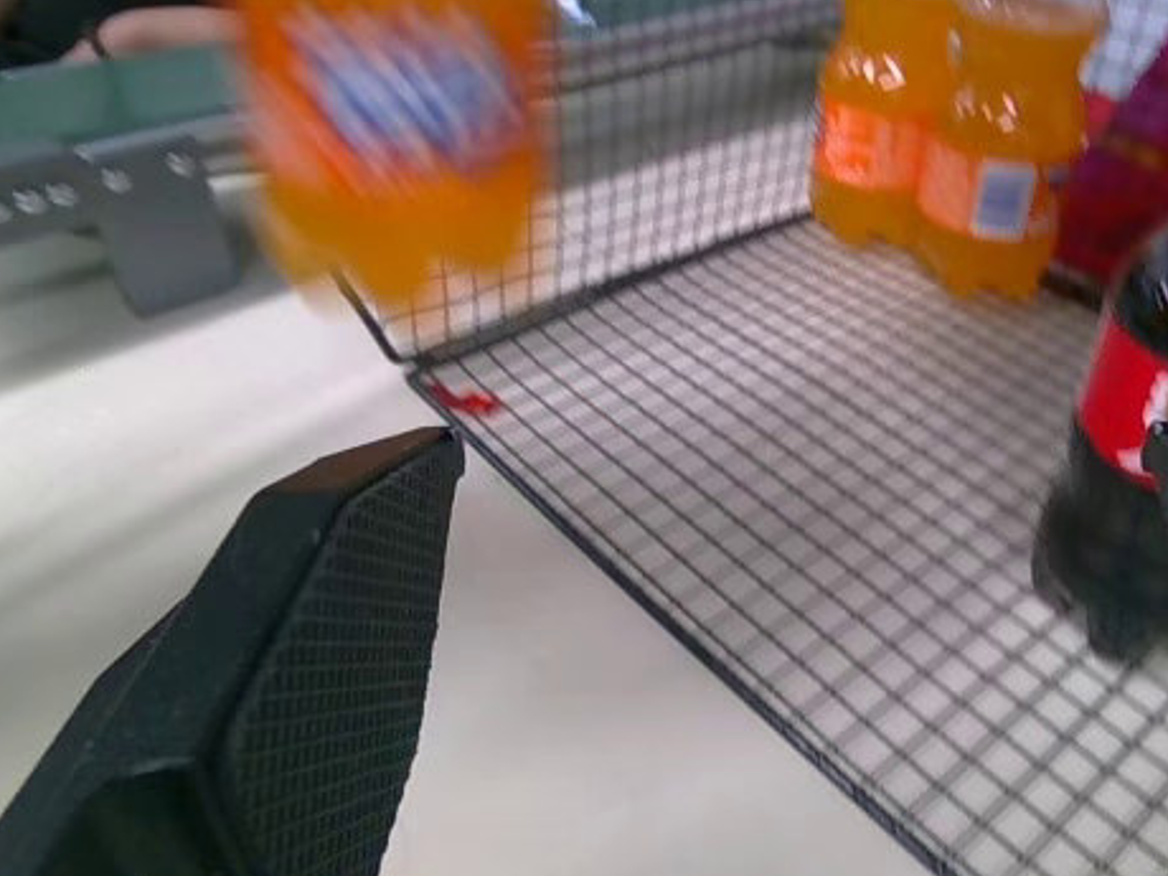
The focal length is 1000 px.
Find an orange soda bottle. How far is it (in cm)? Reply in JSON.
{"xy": [1009, 133], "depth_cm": 38.5}
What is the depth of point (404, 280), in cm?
19.7
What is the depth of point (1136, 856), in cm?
23.3
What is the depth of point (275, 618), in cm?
6.3
